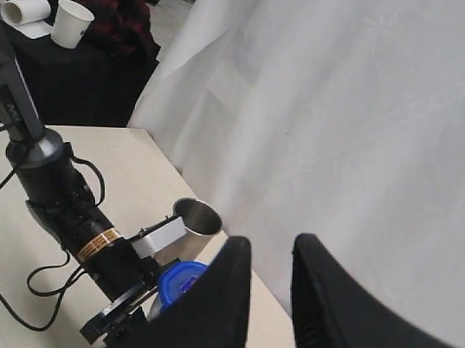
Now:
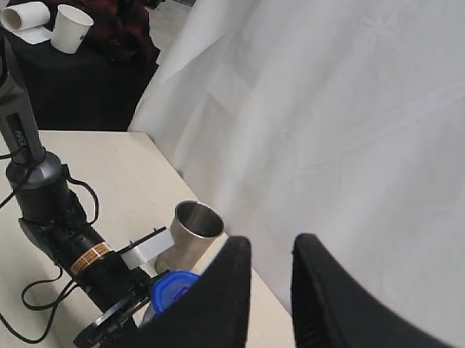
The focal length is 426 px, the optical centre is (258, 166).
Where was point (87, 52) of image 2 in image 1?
[88, 47]
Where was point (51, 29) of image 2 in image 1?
[51, 24]
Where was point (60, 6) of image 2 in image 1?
[60, 1]
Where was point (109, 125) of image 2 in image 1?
[109, 121]
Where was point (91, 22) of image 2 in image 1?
[91, 18]
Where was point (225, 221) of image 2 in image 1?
[224, 219]
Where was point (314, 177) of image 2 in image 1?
[313, 176]
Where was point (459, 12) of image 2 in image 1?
[461, 13]
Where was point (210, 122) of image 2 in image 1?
[210, 120]
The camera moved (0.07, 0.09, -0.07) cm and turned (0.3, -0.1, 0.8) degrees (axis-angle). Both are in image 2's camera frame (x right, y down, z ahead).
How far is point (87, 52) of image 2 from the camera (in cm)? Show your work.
Same point in image 1: (88, 47)
Lens distortion: small
With the camera's turn undone = (88, 47) rotated by (-0.3, 0.1, -0.8) degrees = (87, 52)
Shift in x = 87 − 87 = 0 px, too small to triangulate
Estimated depth ≈ 101.7 cm
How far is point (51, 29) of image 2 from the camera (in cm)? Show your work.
Same point in image 1: (51, 24)
Lens distortion: small
With the camera's turn undone = (51, 24) rotated by (-0.3, 0.1, -0.8) degrees = (50, 29)
Shift in x = 50 − 51 = -1 px, too small to triangulate
Estimated depth ≈ 101.2 cm
